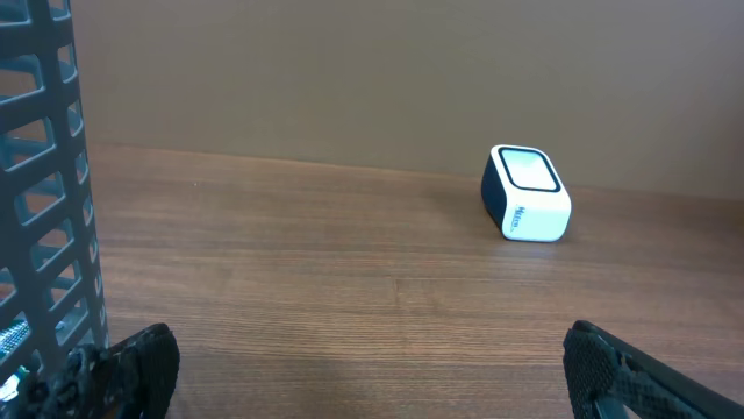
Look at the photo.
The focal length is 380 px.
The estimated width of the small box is 112 mm.
